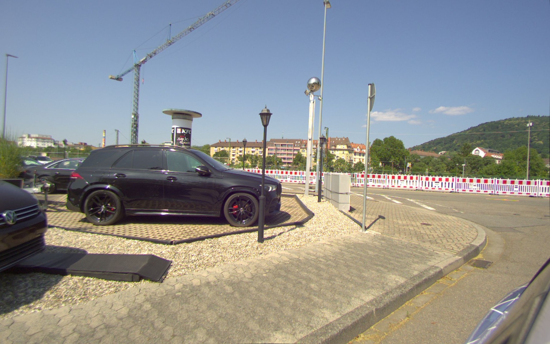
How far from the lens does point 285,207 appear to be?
29.6 ft

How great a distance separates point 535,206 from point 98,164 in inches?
668

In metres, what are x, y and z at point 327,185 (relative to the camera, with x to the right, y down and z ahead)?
(2.04, 0.60, 10.25)

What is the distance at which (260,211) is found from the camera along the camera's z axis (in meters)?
6.46

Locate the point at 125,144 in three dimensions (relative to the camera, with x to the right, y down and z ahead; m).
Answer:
(-3.34, -0.52, 6.49)

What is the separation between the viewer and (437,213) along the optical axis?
9.96 meters

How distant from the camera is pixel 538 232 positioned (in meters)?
7.26

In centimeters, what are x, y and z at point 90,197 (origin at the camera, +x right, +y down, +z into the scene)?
(-387, 59, 607)

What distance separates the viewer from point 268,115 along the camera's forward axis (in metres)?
4.88

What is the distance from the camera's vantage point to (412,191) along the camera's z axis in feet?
61.8

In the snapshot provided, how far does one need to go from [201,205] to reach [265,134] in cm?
236

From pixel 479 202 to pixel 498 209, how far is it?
2.43 metres

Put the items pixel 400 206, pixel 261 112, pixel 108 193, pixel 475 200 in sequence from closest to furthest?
1. pixel 261 112
2. pixel 108 193
3. pixel 400 206
4. pixel 475 200

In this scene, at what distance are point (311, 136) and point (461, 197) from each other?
34.1 feet

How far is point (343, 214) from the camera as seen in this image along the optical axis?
7.93 m

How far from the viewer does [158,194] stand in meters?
6.13

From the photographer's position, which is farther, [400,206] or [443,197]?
[443,197]

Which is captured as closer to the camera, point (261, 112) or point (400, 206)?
point (261, 112)

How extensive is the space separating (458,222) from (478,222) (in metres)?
1.60

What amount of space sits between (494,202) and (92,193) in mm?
16600

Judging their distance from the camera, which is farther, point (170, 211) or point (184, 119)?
point (184, 119)

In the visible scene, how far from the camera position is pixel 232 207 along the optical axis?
6.17 metres

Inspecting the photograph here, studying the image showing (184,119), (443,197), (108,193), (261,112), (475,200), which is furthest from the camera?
(184,119)
